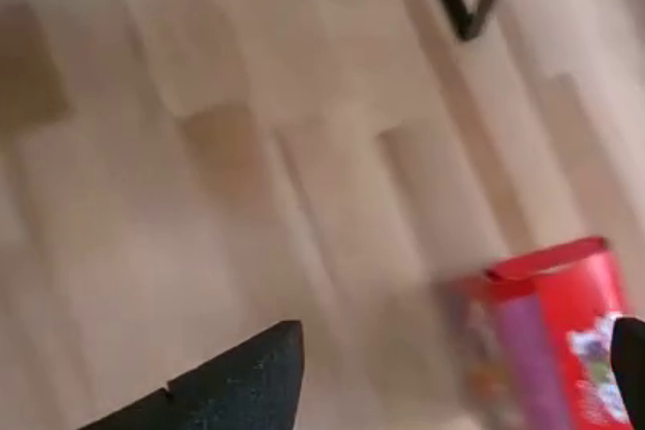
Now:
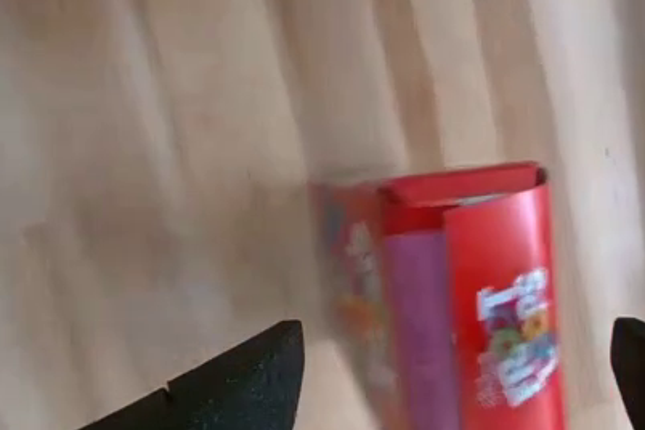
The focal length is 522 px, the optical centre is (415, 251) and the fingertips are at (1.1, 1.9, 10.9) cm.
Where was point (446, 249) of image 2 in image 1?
[540, 305]
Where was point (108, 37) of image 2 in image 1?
[272, 196]
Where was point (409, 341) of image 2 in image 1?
[524, 380]
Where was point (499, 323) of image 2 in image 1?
[592, 357]
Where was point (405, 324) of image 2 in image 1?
[519, 368]
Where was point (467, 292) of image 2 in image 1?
[561, 335]
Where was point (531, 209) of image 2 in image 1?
[600, 267]
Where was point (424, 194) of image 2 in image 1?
[518, 270]
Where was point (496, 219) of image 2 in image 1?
[573, 277]
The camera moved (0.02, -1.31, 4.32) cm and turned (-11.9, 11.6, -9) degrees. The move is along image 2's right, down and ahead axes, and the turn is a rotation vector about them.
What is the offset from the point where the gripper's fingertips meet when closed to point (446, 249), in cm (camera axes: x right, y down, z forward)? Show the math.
In image 1: (540, 305)
Lens distortion: small
With the camera's turn undone = (540, 305) rotated by (11.9, -11.6, 9) degrees = (431, 206)
Parallax in y = 206 - 249 = -43 px
Pixels from centre = 206 - 251 = -45 px
Depth = (focal length * move down - pixels from centre * move ahead) / parallax = (522 * (-1.31) - (-45) * 4.32) / (-43) = (-683.82 - (-194.4)) / (-43) = -489.42 / (-43) = 11.4 cm
Right of the camera = (x - centre x) * depth / focal length = (446 - 415) * 11.4 / 522 = 0.7 cm
Down from the camera = (y - centre y) * depth / focal length = (249 - 251) * 11.4 / 522 = 0.0 cm
Offset = (right, down, depth) - fingertips = (0.7, 0.0, 11.4) - (1.1, 1.9, 10.9) = (-0.4, -1.9, 0.5) cm
Would the fingertips close on that exact spot? maybe
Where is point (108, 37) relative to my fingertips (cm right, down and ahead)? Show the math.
In image 1: (272, 196)
Lens distortion: too large to triangulate
Depth by eye ~ 18.6 cm
Right of the camera ~ -11.1 cm
Down from the camera ~ -7.7 cm
Offset = (right, down, depth) - fingertips = (-11.1, -7.7, 18.6) - (1.1, 1.9, 10.9) = (-12.2, -9.6, 7.7) cm
Would the fingertips close on that exact spot? no
